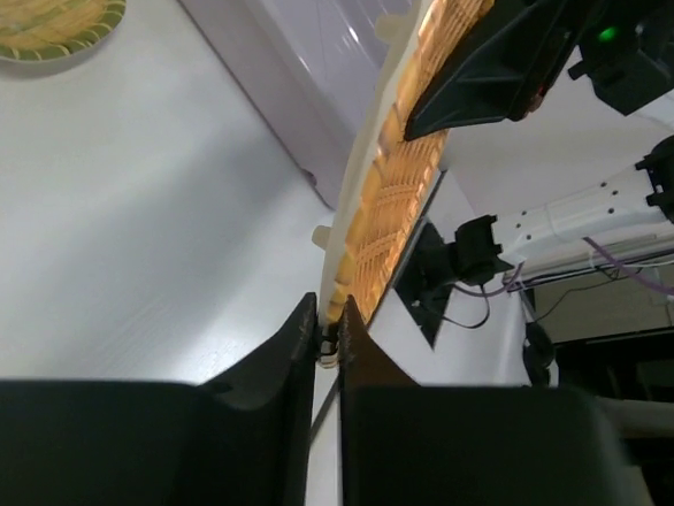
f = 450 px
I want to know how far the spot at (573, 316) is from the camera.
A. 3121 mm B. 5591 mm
A. 3121 mm
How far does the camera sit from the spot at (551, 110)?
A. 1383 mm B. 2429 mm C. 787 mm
C. 787 mm
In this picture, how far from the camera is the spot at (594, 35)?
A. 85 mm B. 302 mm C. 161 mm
B. 302 mm
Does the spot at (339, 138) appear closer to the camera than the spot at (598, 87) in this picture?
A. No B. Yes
A. No
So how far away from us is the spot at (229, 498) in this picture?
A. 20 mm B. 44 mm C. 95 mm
B. 44 mm
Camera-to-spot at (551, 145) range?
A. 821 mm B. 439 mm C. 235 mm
A. 821 mm
